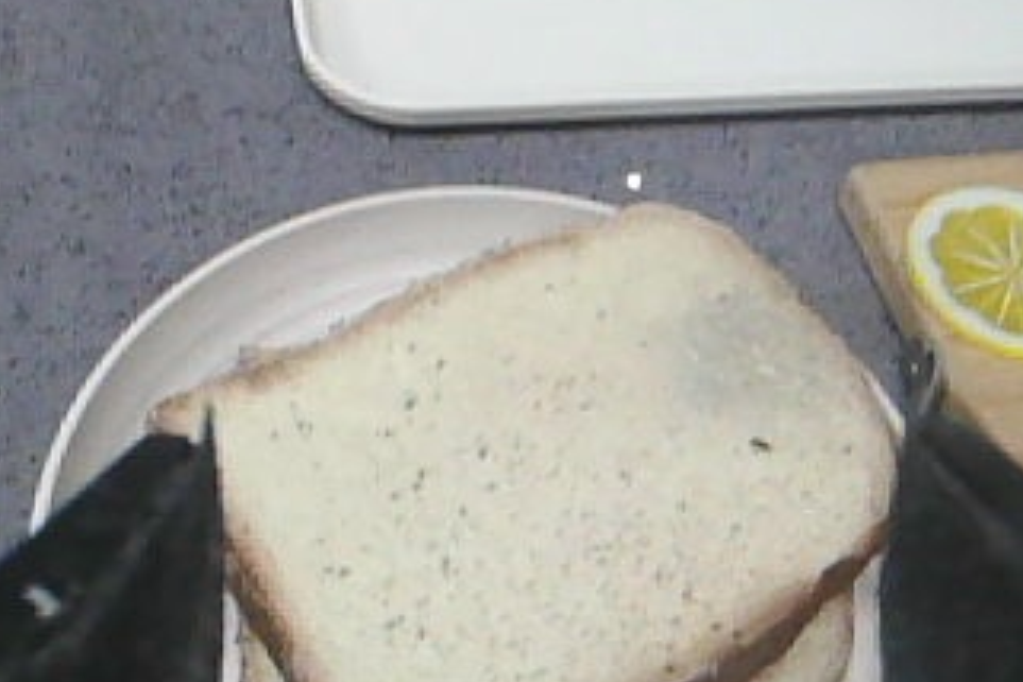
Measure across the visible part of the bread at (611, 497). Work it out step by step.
Actual span: about 13.7 cm
Edge pixels: (281, 666), (863, 370)
Apparent span = sqrt((863 - 281)^2 + (666 - 370)^2) = 653 px
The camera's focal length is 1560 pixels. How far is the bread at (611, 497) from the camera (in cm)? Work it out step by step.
Distance = focal length * actual span / apparent span = 1560 * 13.7 / 653 = 32.7 cm
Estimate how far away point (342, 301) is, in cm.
39.1
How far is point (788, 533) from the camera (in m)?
0.32
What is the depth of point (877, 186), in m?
0.44
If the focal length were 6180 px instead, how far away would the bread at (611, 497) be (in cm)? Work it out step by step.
Distance = focal length * actual span / apparent span = 6180 * 13.7 / 653 = 129.7 cm
